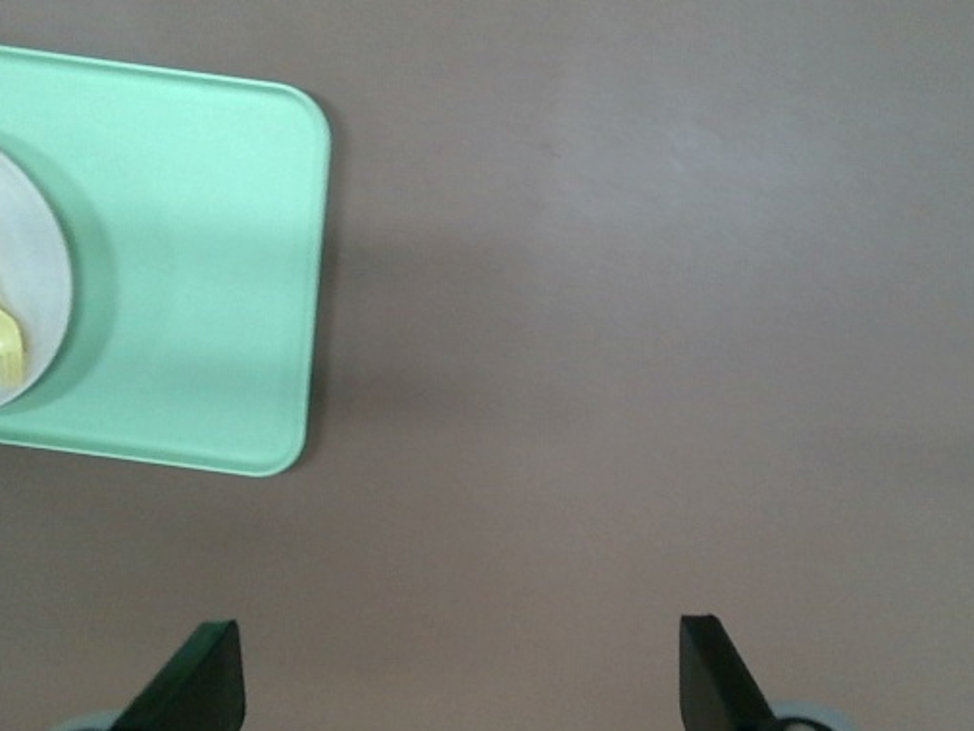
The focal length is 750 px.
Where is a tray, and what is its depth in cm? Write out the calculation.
Location: (183, 181)
Edges: (69, 451), (119, 64)
Apparent size = √((119 - 69)² + (451 - 64)²) = 390 px
Actual size ≈ 26.7 cm
Depth = focal length · actual size / apparent size = 750 · 26.7 / 390 = 51.3 cm
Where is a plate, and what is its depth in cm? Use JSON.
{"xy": [20, 235], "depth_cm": 49.2}
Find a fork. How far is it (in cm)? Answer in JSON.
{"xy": [2, 337], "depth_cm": 50.1}
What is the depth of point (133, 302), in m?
0.505
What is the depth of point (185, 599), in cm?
55.1
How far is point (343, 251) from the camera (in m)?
0.498
